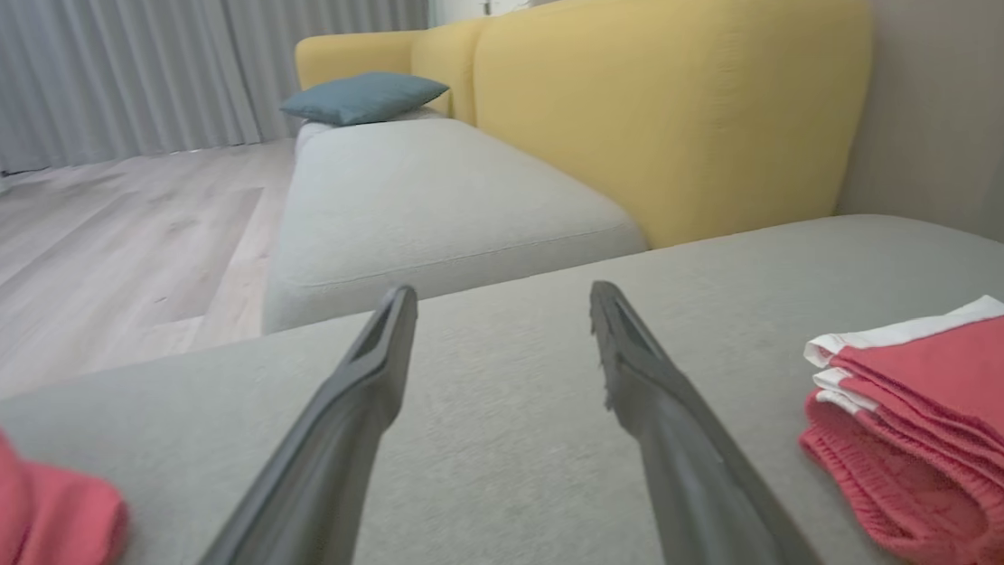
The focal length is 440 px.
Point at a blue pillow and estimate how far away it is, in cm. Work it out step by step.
Pixel: (366, 98)
Opposite edges: (281, 109), (448, 87)
Apparent size = √((448 − 281)² + (109 − 87)²) = 168 px
True size ≈ 64.9 cm
Distance from the camera = focal length × true size ÷ apparent size = 440 × 64.9 ÷ 168 = 170.0 cm
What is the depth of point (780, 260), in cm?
44.2
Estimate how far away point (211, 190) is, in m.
2.201
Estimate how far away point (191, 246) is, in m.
1.556
